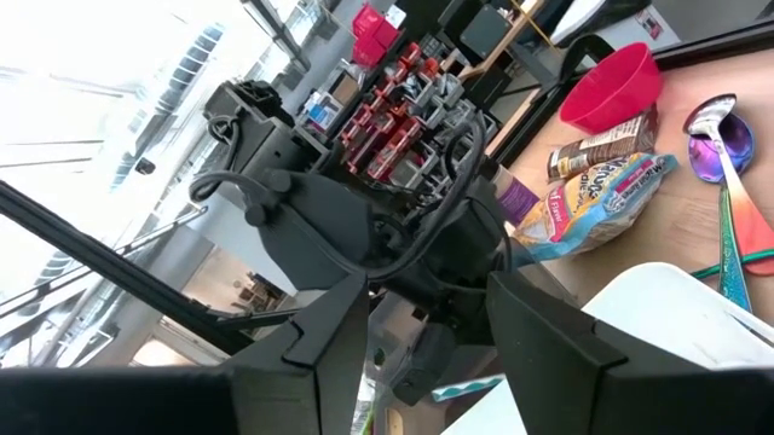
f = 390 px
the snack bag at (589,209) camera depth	30 centimetres
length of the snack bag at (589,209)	16 centimetres
